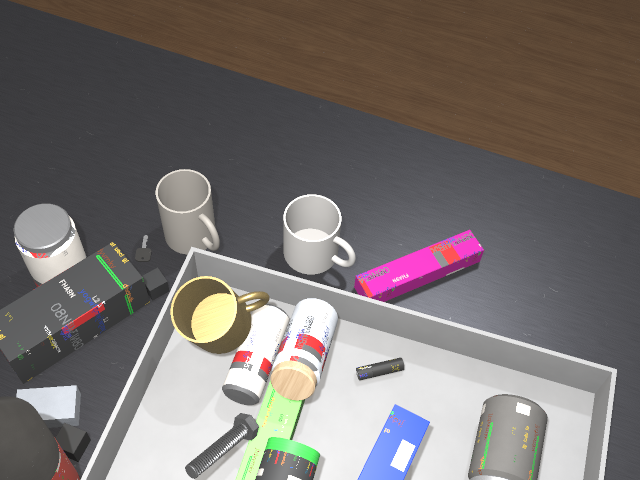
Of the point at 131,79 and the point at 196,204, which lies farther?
the point at 131,79

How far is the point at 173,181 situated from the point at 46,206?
183 mm

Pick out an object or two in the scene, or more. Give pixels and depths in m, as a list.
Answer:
- bolt (224, 444): 1.024 m

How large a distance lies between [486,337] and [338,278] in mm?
243

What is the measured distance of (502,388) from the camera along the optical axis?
1.153 metres

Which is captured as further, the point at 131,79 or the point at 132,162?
the point at 131,79

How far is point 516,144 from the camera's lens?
2.202 metres

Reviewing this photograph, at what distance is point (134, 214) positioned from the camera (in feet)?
4.243

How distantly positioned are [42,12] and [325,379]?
34.91 inches

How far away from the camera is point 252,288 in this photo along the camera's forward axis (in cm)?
120.9

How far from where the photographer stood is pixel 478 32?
7.977 feet

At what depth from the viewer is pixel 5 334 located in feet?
3.589

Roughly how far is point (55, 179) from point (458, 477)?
0.763m

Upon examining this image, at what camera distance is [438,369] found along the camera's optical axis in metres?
1.165

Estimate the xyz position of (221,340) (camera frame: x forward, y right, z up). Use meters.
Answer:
(1.055, -0.125, -0.127)

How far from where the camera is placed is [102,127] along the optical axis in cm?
138.7

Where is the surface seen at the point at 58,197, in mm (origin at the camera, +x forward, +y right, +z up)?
(1305, -410, 67)

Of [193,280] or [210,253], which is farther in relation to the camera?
[210,253]
